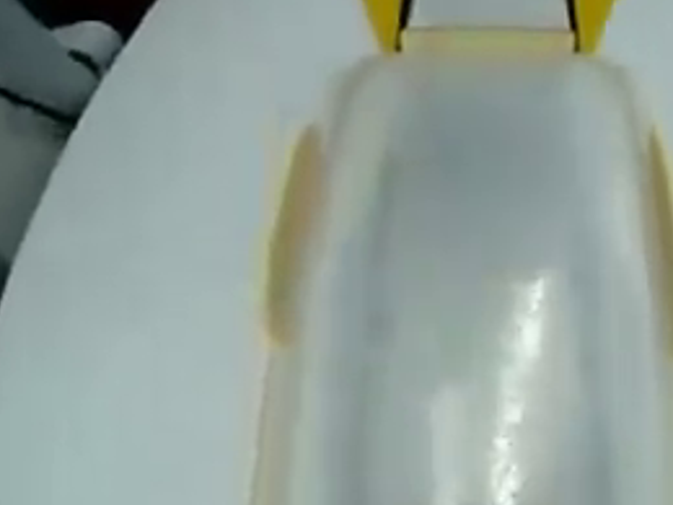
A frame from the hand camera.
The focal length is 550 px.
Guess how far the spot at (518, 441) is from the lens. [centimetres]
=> roughly 16.0 centimetres
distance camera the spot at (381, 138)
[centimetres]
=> roughly 22.7 centimetres
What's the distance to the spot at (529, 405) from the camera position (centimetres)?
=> roughly 16.5 centimetres
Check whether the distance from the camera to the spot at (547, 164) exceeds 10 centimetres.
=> yes
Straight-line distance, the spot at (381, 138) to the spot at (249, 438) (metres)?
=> roughly 0.140 metres
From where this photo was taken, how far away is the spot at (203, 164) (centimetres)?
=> roughly 32.0 centimetres
